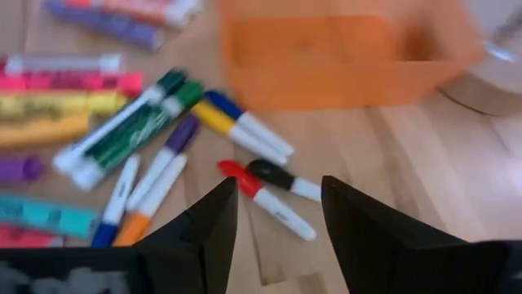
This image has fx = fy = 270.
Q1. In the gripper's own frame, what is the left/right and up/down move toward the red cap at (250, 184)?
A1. left by 0.7 in / down by 1.6 in

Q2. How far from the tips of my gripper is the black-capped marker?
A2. 3.8 in

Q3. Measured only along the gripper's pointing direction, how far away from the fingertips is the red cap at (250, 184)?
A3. 3.2 in

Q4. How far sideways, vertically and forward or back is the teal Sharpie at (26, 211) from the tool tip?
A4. left by 6.6 in / down by 1.8 in / forward by 2.1 in

